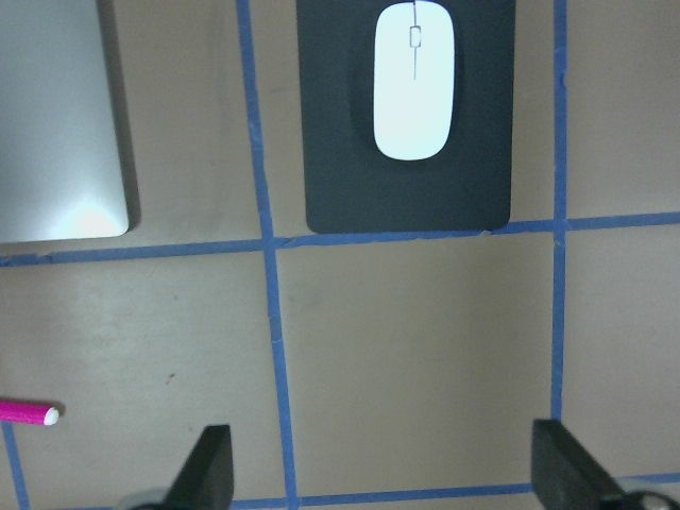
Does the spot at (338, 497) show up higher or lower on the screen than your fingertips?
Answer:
lower
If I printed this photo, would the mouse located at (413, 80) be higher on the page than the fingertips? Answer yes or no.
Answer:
yes
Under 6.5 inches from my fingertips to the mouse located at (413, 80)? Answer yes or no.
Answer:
no
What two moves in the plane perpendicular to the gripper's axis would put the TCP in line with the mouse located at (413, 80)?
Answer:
right: 1.6 inches, up: 6.4 inches
